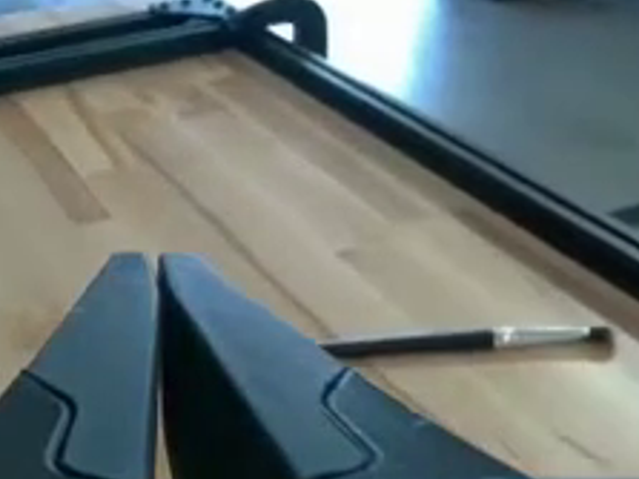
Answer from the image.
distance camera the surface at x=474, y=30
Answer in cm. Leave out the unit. 322
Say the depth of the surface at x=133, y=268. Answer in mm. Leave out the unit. 101
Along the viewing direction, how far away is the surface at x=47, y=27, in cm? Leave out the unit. 75
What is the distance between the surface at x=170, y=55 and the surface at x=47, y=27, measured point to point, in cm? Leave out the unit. 13
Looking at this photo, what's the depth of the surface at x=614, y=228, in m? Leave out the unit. 0.49
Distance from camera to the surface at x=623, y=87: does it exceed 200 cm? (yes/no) Yes.
